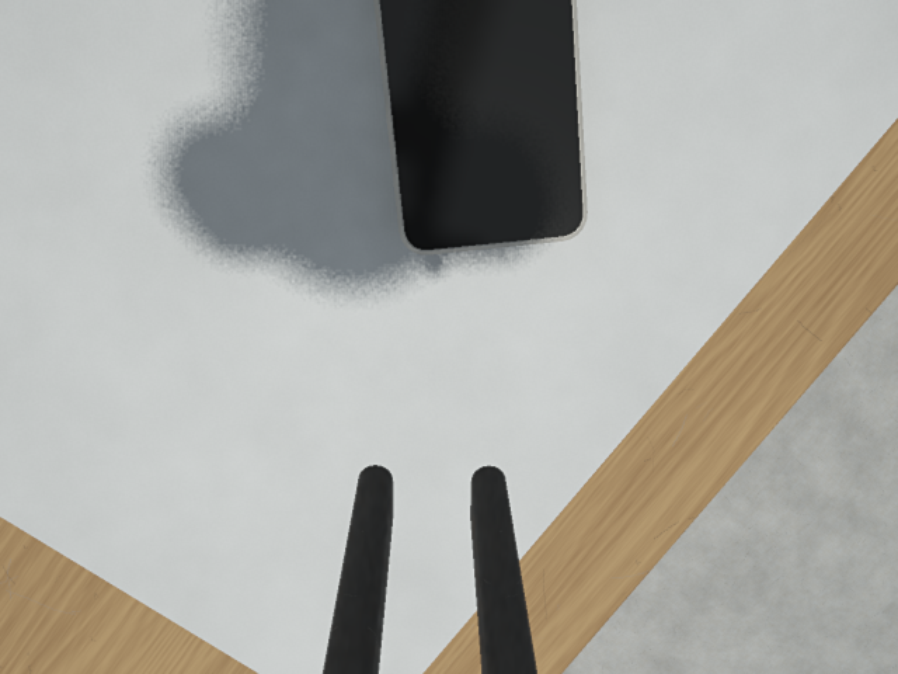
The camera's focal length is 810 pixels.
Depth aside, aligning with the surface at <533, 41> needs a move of 3.5 centimeters right and 9.4 centimeters up.
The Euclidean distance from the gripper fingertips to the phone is 15.5 centimeters.
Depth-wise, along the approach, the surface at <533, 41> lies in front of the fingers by 14.1 centimeters.
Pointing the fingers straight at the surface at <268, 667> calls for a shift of 7.0 centimeters left and 15.2 centimeters down.
